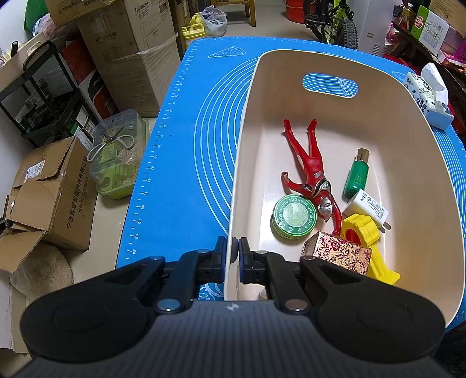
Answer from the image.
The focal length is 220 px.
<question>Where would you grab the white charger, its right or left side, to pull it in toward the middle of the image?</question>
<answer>Left.</answer>
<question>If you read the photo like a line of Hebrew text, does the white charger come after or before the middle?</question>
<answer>Before.</answer>
